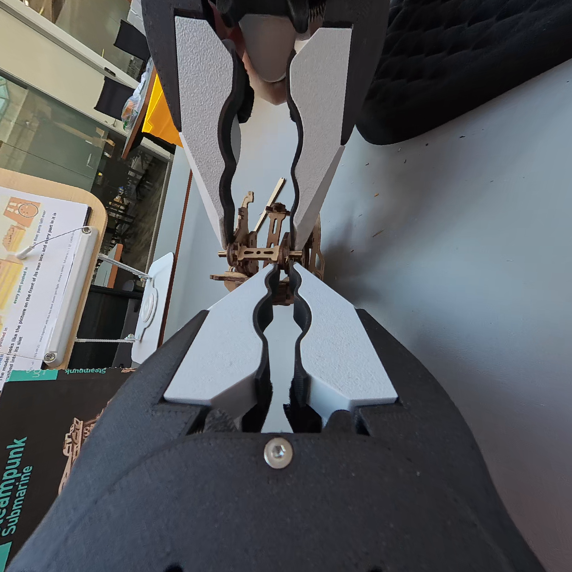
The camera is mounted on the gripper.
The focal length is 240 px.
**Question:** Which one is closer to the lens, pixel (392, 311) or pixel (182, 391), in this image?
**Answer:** Pixel (182, 391), by the look of it.

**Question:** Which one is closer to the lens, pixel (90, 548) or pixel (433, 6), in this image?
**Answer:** Pixel (90, 548), by the look of it.

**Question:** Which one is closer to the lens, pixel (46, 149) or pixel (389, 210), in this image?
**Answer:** Pixel (389, 210), by the look of it.

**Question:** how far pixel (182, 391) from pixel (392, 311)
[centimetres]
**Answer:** My estimate is 12.6 cm.

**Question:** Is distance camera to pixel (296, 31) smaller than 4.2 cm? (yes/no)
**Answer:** No

